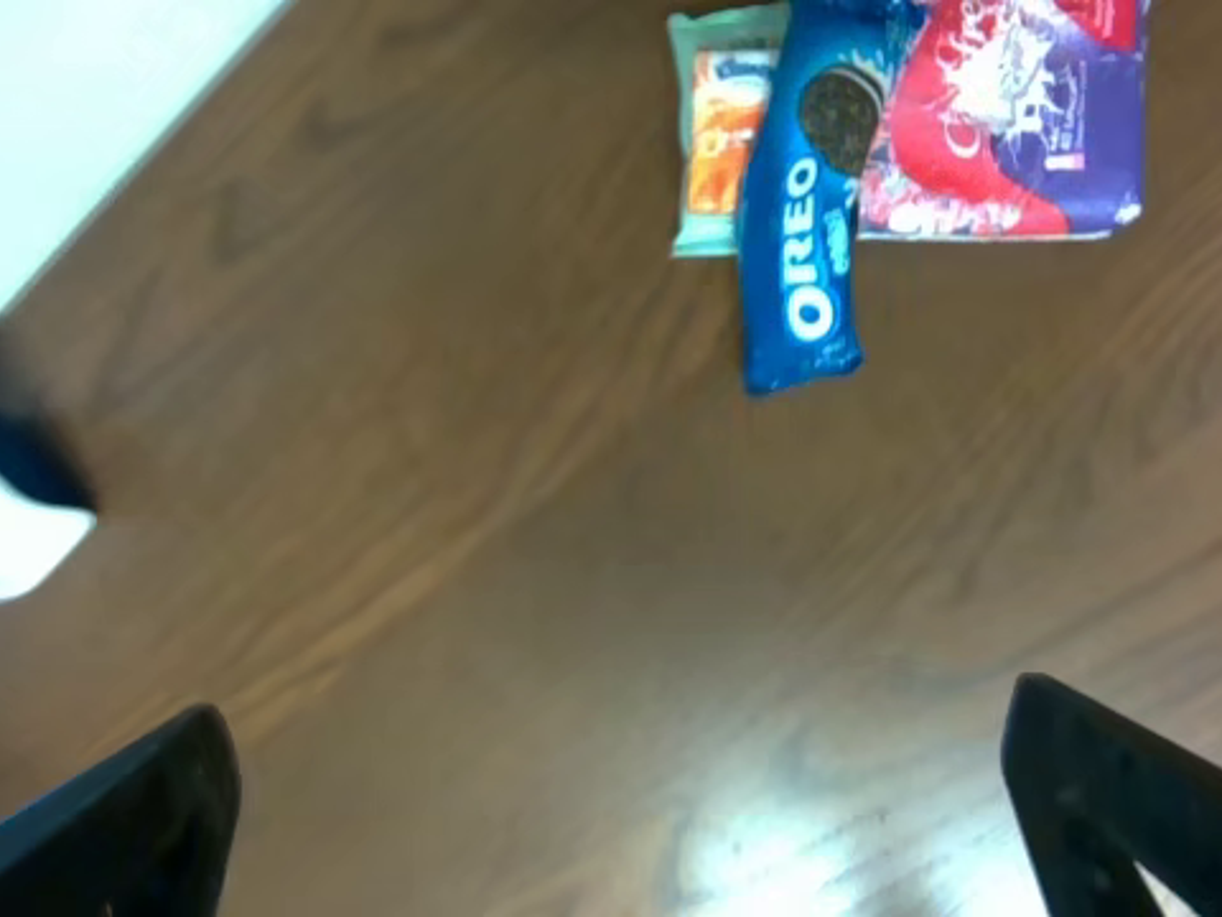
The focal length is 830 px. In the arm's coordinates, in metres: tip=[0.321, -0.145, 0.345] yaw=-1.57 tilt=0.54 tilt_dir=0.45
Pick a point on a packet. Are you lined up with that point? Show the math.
Packet: pixel (846, 42)
Spot straight below the gripper: (769, 559)
Error right in the picture ≈ 0.038 m
Error up in the picture ≈ 0.229 m
Picture right, in the arm's axes = (cos(yaw), sin(yaw)) = (cos(-1.57), sin(-1.57)) = (0.001, -1.000)
Picture up, in the arm's axes = (-sin(yaw), cos(yaw)) = (1.000, 0.001)
Move = error right · picture right + error up · picture up = 0.038 · (0.001, -1.000) + 0.229 · (1.000, 0.001) = (0.229, -0.038) m
Goal = tip + move = (0.321, -0.145) + (0.229, -0.038) = (0.550, -0.183) m
Distance to move = √(0.229² + (-0.038)²) = 0.232 m
Lined up (within 0.02 m)? 0.232 ≥ 0.02, so no
